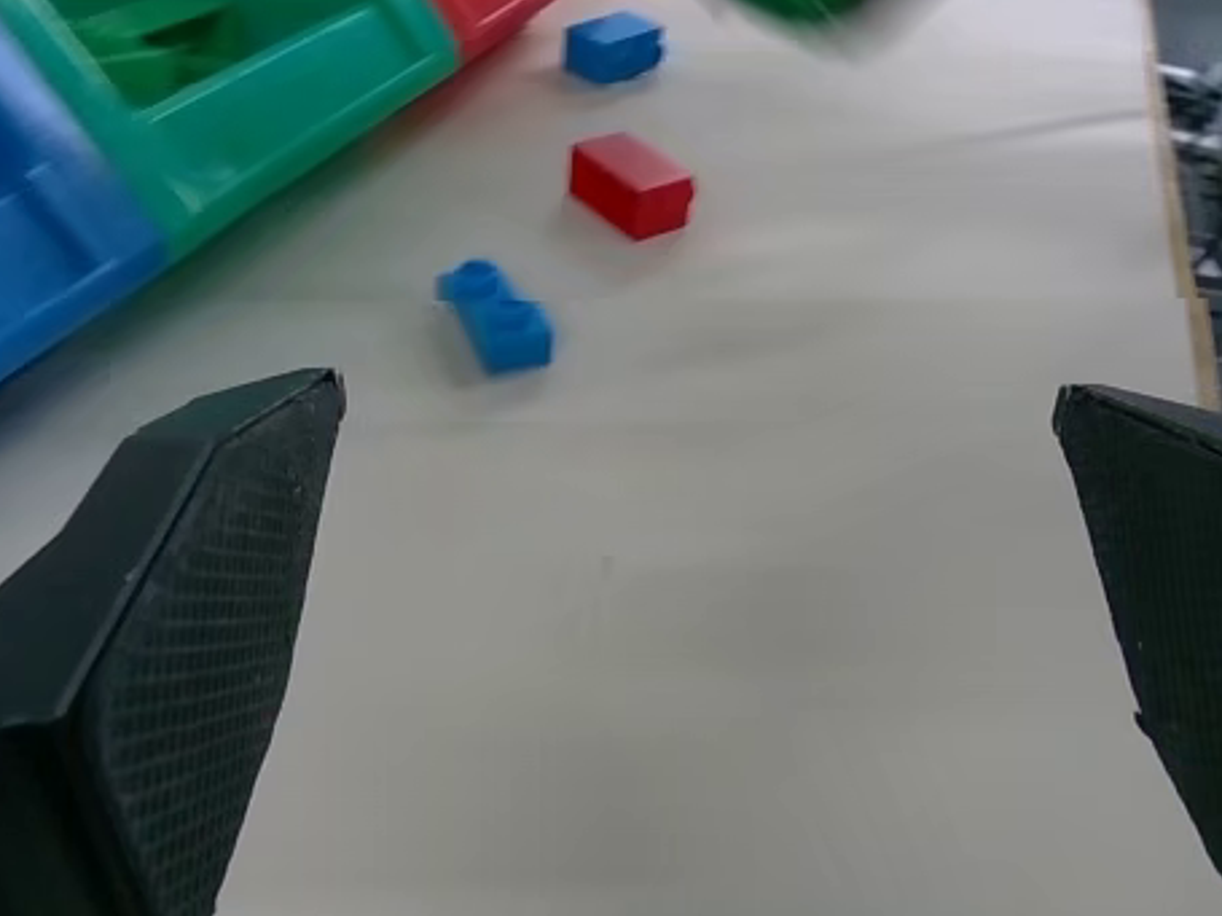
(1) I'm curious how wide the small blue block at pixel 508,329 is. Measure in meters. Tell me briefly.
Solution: 0.015 meters
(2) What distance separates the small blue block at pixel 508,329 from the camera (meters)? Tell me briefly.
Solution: Somewhere near 0.235 meters.
